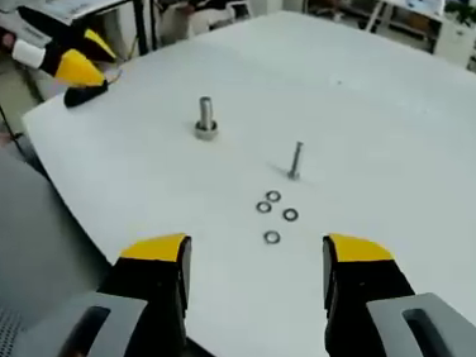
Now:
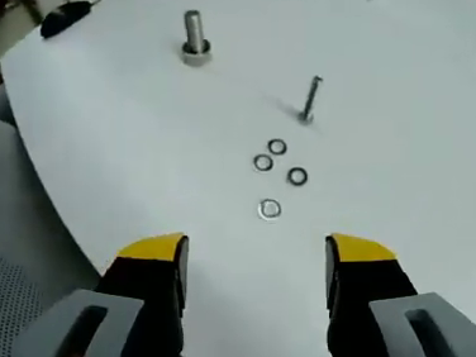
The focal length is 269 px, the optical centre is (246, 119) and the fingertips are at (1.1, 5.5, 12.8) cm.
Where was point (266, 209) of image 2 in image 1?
[268, 238]
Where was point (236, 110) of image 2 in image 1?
[240, 171]
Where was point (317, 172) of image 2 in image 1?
[306, 212]
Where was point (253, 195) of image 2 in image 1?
[257, 229]
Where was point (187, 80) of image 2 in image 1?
[199, 151]
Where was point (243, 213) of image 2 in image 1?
[248, 241]
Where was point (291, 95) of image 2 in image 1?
[282, 159]
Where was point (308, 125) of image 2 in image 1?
[297, 181]
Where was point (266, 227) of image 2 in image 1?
[268, 251]
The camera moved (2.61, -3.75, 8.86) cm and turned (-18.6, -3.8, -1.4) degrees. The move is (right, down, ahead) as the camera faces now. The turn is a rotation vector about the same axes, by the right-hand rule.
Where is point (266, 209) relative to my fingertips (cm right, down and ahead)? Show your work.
Same point in image 1: (268, 238)
Lens distortion: too large to triangulate
Estimated depth ≈ 21.6 cm
Right of the camera ≈ 1.7 cm
Down from the camera ≈ 7.5 cm
From the fingertips = (right, down, depth) − fingertips = (1.7, 7.5, 21.6) − (1.1, 5.5, 12.8) = (0.6, 2.0, 8.8) cm
If I closed now, would that point be between the fingertips? no
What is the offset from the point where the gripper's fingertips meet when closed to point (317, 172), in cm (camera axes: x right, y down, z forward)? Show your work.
Same point in image 1: (306, 212)
Lens distortion: too large to triangulate
Estimated depth ≈ 23.6 cm
Right of the camera ≈ 6.4 cm
Down from the camera ≈ 4.9 cm
From the fingertips = (right, down, depth) − fingertips = (6.4, 4.9, 23.6) − (1.1, 5.5, 12.8) = (5.3, -0.6, 10.8) cm
If I closed now, would that point be between the fingertips? no
